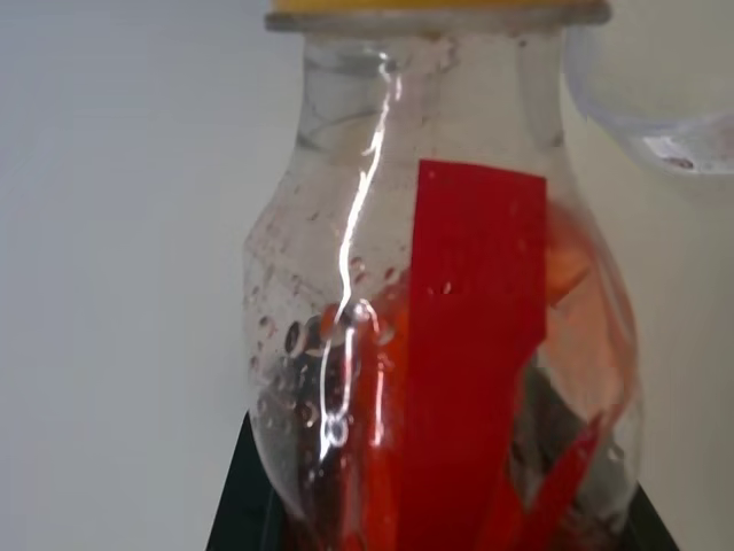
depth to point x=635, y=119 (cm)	26
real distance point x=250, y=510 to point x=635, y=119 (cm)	29
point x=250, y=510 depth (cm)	6
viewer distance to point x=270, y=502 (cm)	6
